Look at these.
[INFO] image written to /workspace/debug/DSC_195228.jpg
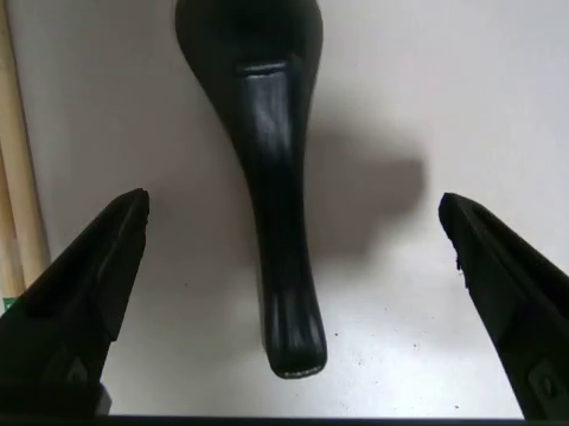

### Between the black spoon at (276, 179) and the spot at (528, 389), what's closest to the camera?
the spot at (528, 389)

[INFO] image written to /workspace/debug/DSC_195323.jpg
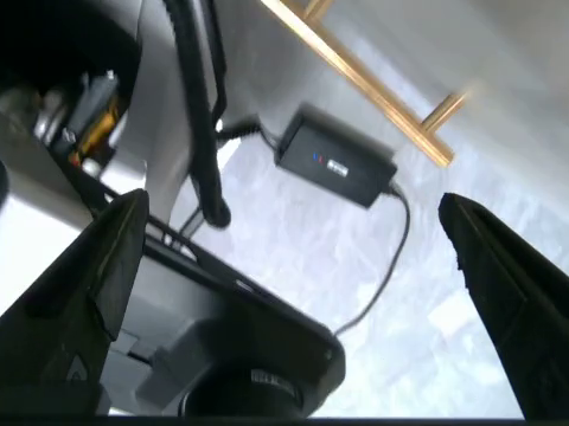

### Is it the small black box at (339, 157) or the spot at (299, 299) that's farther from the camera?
the spot at (299, 299)

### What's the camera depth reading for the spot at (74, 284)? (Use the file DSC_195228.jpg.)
around 3.3 inches

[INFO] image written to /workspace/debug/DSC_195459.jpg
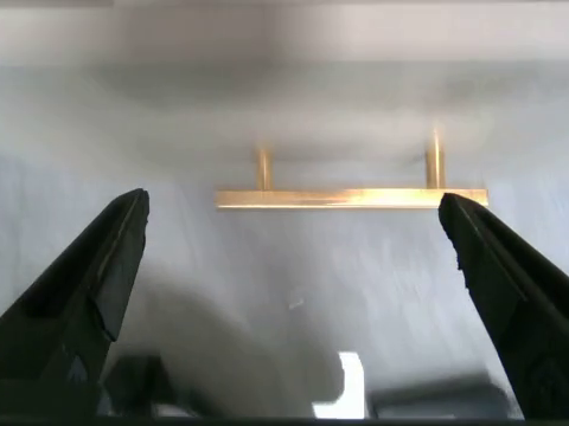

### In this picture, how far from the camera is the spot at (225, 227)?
around 11.4 inches

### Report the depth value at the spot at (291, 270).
around 11.5 inches

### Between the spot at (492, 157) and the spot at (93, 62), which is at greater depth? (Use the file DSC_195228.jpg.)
the spot at (492, 157)

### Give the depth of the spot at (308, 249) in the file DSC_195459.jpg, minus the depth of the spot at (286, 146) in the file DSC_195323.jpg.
-14.6 inches

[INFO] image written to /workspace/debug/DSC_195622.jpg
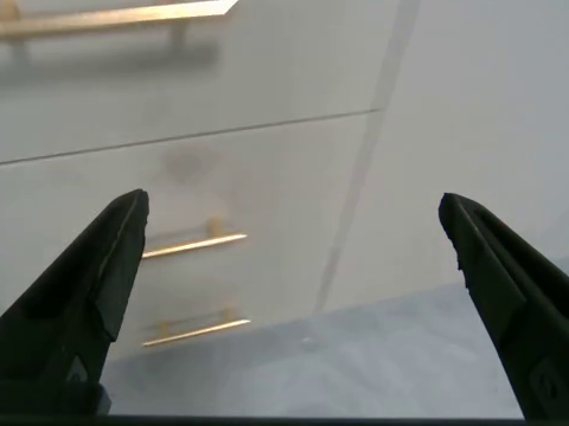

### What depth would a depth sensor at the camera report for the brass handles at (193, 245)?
around 17.6 inches

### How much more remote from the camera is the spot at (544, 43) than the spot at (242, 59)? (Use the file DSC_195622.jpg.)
around 3.6 inches

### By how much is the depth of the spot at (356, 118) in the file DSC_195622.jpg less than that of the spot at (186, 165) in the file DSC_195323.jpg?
2.5 inches

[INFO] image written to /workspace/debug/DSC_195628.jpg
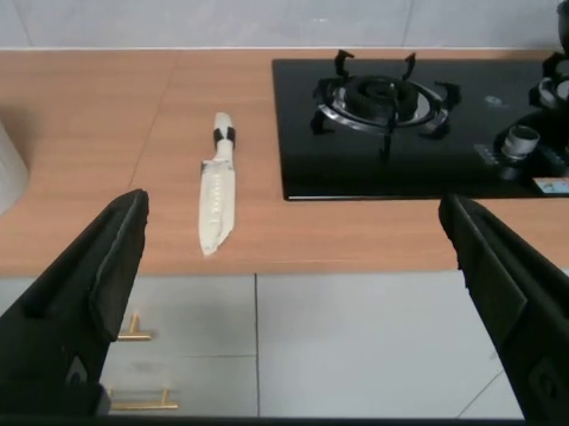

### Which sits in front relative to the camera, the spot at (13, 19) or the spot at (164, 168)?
the spot at (164, 168)

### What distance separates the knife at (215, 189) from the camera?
around 18.4 inches

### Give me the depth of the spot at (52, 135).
around 21.7 inches

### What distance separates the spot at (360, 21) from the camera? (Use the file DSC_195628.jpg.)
around 33.9 inches

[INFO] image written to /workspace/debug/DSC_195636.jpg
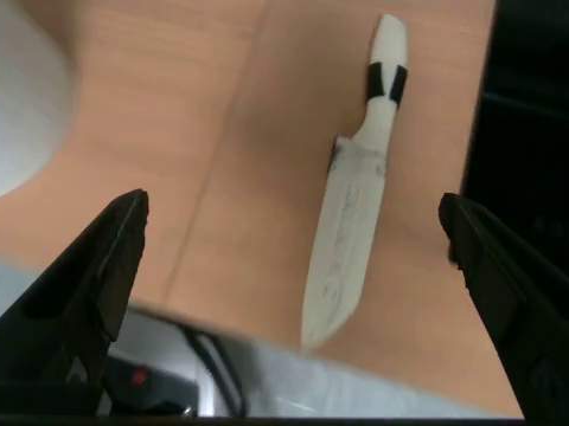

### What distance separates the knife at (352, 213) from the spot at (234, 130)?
around 5.0 inches

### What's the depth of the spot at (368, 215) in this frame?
around 12.5 inches

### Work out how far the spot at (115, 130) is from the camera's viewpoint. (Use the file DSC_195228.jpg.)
around 5.4 inches

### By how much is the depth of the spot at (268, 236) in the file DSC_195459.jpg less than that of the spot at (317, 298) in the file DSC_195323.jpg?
24.2 inches

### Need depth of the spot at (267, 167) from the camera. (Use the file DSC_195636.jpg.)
around 13.2 inches

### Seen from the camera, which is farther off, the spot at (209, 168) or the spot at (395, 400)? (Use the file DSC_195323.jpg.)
the spot at (395, 400)

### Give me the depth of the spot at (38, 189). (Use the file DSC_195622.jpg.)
around 13.2 inches

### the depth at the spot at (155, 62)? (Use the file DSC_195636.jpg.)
around 14.1 inches

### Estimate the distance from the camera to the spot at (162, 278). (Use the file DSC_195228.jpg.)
around 5.8 inches

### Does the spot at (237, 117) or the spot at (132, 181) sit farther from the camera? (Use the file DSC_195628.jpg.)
the spot at (237, 117)

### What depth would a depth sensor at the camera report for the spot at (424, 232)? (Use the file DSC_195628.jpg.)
around 18.2 inches

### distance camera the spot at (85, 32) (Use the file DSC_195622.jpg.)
around 10.0 inches

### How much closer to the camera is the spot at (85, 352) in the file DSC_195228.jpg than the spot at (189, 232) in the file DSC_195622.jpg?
14.7 inches

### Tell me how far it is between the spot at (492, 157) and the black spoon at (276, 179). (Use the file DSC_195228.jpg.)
around 3.6 inches

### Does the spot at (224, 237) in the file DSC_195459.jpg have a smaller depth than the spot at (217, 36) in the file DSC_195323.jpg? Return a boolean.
true

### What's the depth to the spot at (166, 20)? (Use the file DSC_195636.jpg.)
around 14.5 inches

